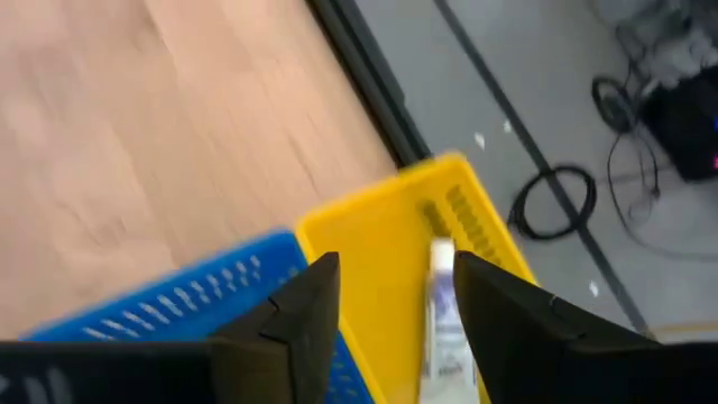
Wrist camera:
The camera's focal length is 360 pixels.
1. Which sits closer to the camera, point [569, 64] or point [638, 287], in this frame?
Point [638, 287].
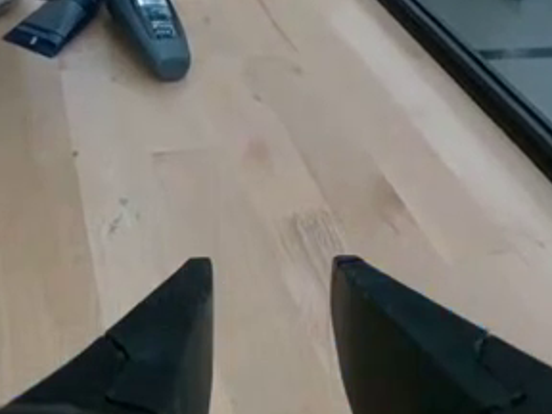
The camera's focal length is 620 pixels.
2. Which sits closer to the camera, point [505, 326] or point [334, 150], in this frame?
Point [505, 326].
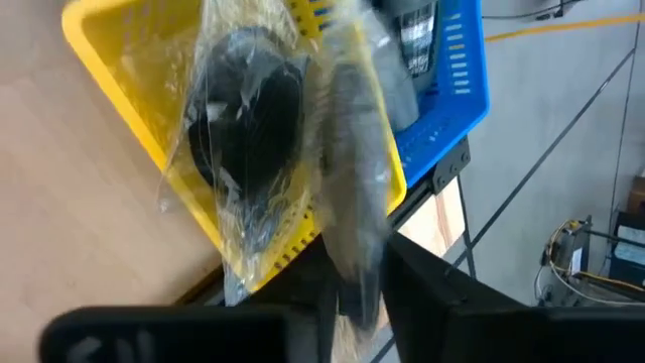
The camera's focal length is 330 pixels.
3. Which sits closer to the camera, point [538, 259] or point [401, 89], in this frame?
Point [401, 89].
